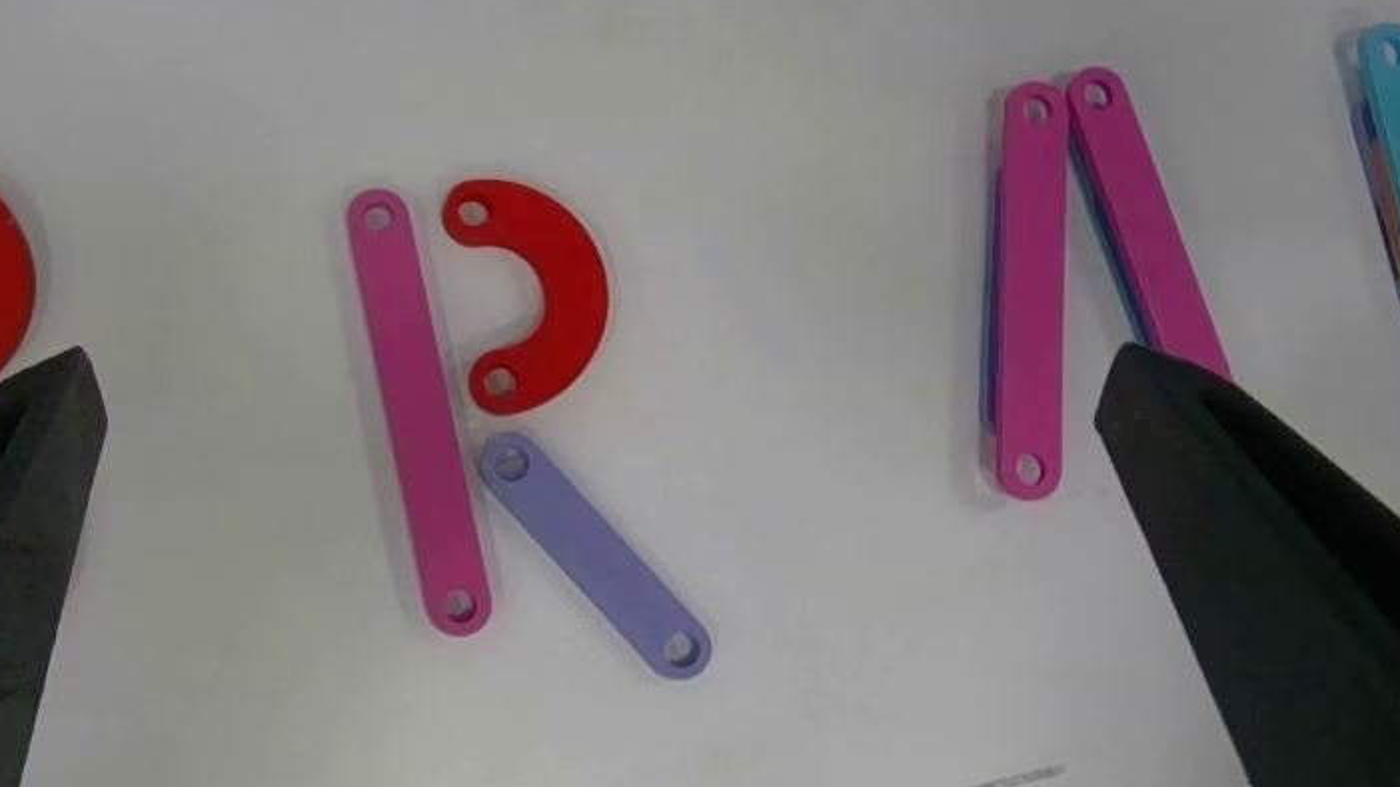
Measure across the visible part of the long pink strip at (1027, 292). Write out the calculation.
Actual size ≈ 13.1 cm
Opposite edges: (1026, 498), (1030, 83)
Apparent size = √((1030 − 1026)² + (498 − 83)²) = 415 px
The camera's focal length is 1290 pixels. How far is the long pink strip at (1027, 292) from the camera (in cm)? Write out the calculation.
Distance from the camera = focal length × actual size ÷ apparent size = 1290 × 13.1 ÷ 415 = 40.7 cm
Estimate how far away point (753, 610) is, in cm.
37.4
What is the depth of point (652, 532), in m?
0.37
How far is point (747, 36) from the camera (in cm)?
40.1
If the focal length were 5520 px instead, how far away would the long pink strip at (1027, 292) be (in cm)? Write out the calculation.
Distance from the camera = focal length × actual size ÷ apparent size = 5520 × 13.1 ÷ 415 = 174.2 cm
